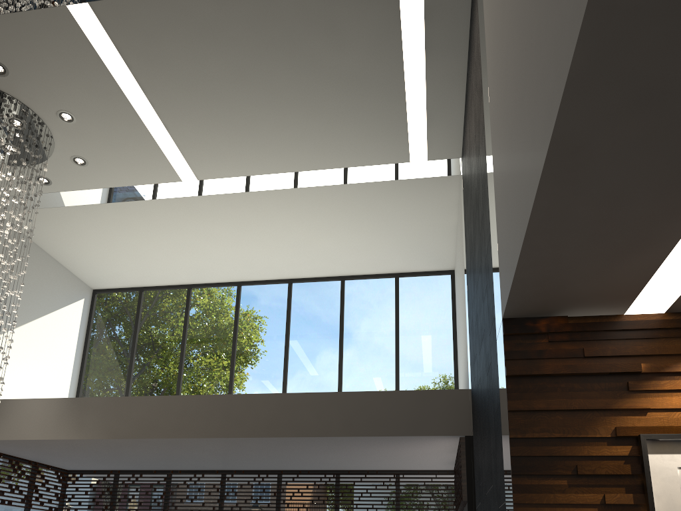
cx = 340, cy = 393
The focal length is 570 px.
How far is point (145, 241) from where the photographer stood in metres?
8.37

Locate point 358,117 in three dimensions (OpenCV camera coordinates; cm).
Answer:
(19, -285, 593)

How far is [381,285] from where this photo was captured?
9090mm

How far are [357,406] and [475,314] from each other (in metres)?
1.78

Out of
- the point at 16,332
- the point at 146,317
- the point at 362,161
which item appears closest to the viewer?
the point at 362,161

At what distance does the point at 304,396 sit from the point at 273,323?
10.5 ft

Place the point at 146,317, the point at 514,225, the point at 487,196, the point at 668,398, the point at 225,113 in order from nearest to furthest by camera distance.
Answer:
1. the point at 514,225
2. the point at 668,398
3. the point at 487,196
4. the point at 225,113
5. the point at 146,317

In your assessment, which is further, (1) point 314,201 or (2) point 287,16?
(1) point 314,201

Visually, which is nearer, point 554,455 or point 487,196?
point 554,455

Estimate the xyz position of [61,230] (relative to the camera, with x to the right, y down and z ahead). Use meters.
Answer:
(-3.96, -2.31, 8.13)

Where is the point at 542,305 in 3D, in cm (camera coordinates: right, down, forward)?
(103, -45, 292)

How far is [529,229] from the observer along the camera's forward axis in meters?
2.26

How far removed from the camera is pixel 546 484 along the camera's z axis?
2815 mm

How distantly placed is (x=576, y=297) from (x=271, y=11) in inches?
150

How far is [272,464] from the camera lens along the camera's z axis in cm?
791

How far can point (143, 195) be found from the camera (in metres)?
7.30

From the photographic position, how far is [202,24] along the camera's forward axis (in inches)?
195

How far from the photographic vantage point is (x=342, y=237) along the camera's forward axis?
8.12 metres

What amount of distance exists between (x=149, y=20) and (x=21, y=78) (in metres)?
1.59

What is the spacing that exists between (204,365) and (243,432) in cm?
322

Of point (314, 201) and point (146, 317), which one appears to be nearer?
point (314, 201)

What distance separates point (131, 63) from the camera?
535 cm

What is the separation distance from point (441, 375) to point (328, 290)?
2309mm
